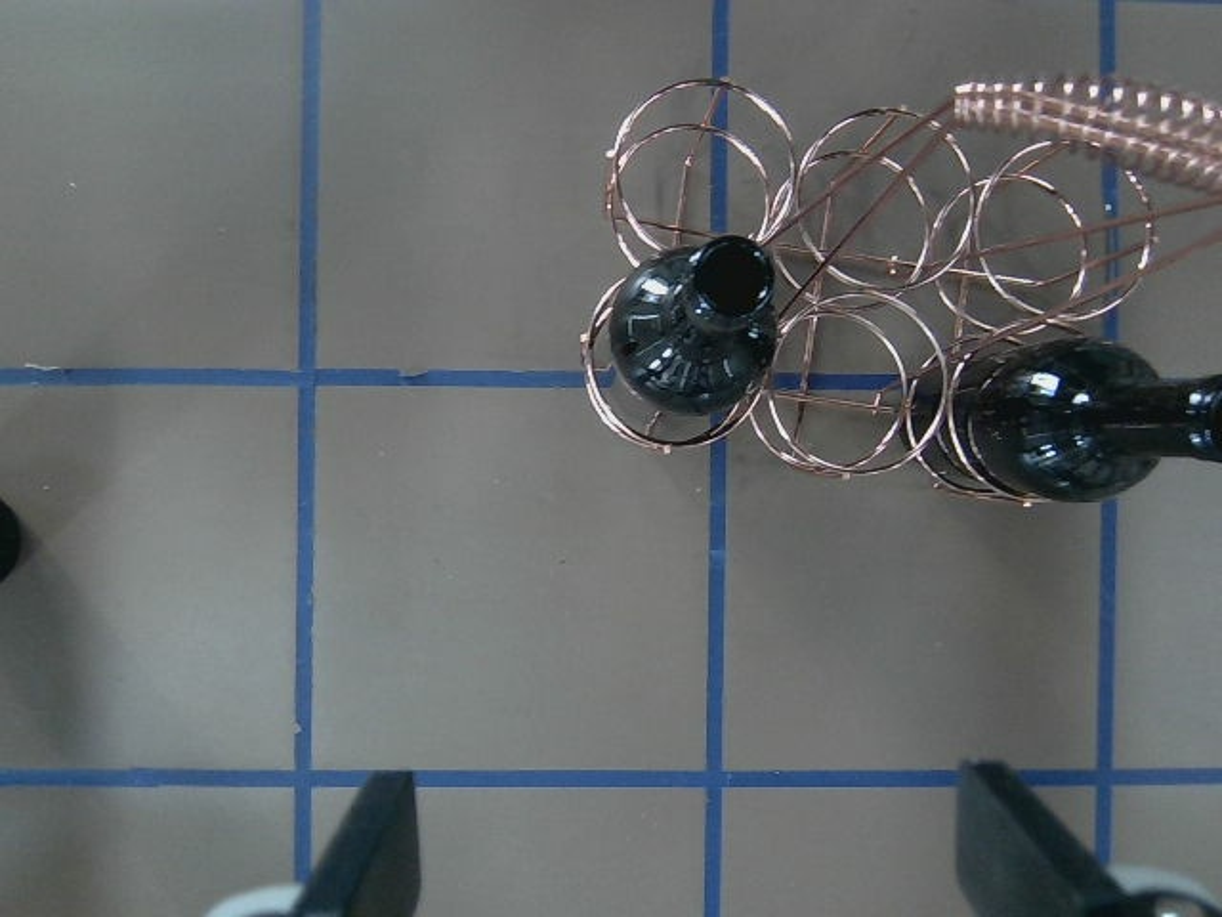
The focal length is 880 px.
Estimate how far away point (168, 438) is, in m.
0.52
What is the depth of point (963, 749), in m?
0.53
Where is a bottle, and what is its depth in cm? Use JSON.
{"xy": [711, 306], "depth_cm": 27.4}
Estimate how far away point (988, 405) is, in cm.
39.4
